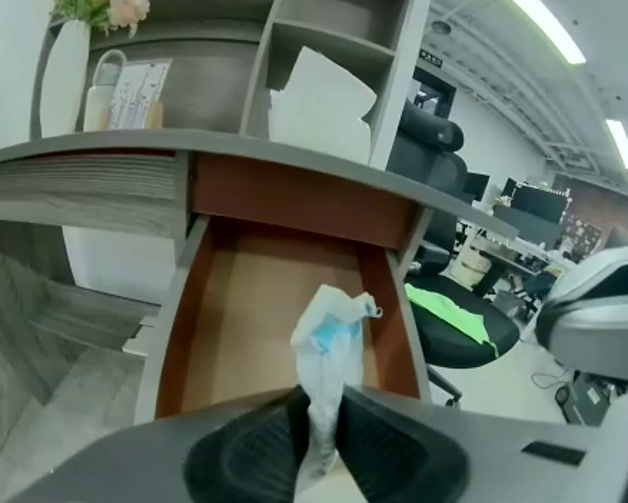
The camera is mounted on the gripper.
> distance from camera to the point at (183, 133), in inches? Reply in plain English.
The point at (183, 133) lies at roughly 4.2 inches from the camera.
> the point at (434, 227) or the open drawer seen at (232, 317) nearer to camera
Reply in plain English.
Comparing the point at (434, 227) and the open drawer seen at (232, 317), the smaller distance from the camera belongs to the open drawer seen at (232, 317).
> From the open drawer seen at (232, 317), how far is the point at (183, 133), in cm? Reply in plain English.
Straight-line distance, the open drawer seen at (232, 317) to the point at (183, 133): 15.1 centimetres.
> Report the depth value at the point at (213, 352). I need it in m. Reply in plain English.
The z-distance from the camera to the point at (213, 352) is 0.161 metres.
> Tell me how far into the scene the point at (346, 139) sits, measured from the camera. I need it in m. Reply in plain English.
The range from the camera to the point at (346, 139) is 0.213 metres.
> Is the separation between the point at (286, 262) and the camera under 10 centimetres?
nope
